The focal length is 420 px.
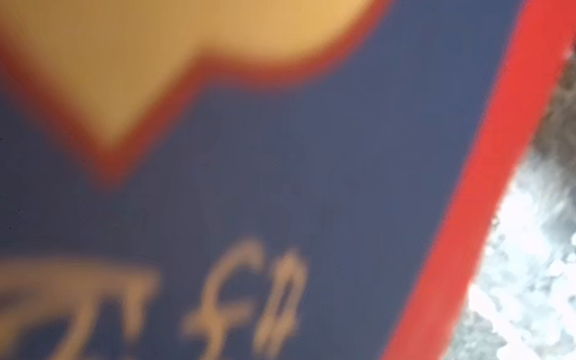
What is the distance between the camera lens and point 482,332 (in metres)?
0.156

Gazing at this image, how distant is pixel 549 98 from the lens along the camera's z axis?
12.1 centimetres

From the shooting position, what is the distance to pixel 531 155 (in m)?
0.129

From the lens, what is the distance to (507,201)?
13.6 cm

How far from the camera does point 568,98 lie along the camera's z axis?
119 mm
